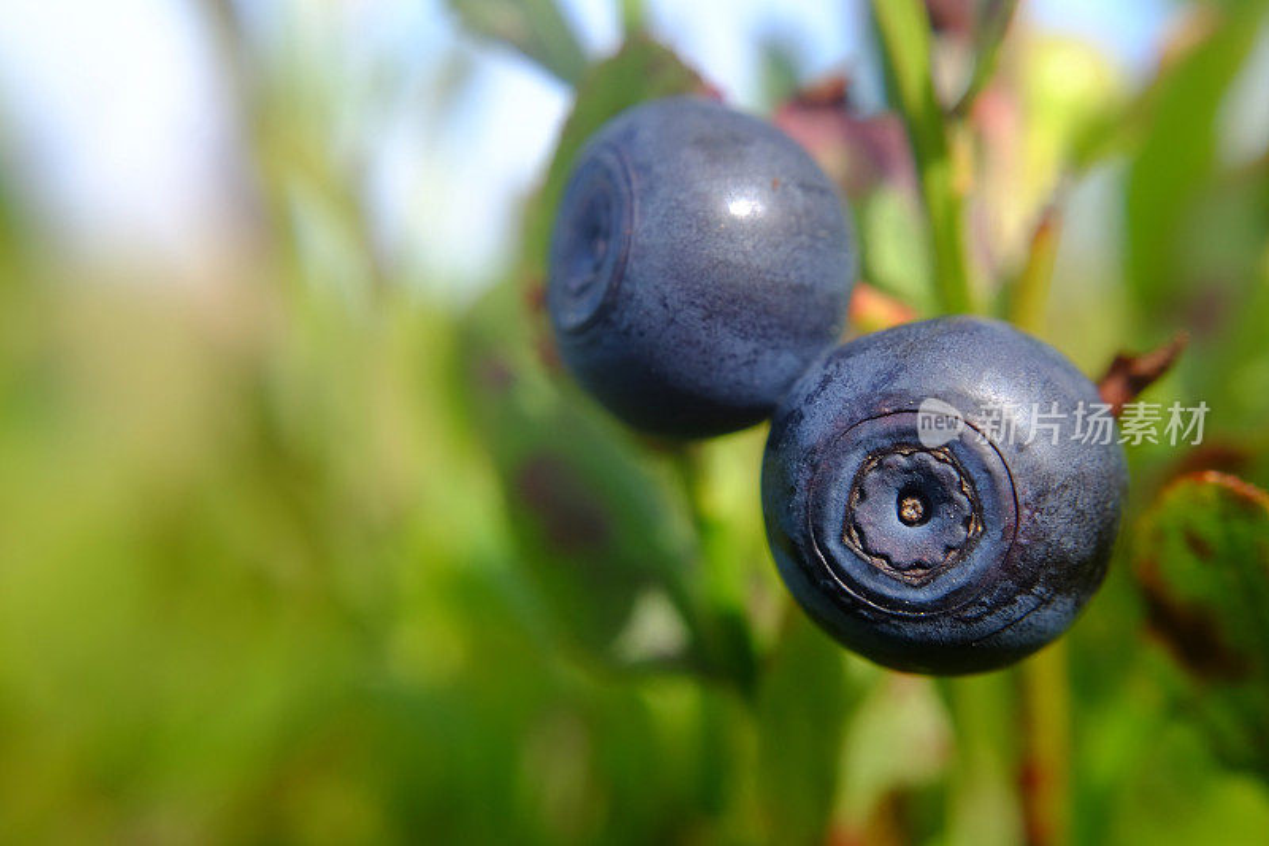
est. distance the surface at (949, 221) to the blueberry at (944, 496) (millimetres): 8
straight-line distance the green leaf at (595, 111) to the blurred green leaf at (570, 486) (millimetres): 12
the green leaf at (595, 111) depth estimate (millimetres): 43
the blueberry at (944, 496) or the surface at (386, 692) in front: blueberry at (944, 496)
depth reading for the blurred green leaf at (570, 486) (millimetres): 50
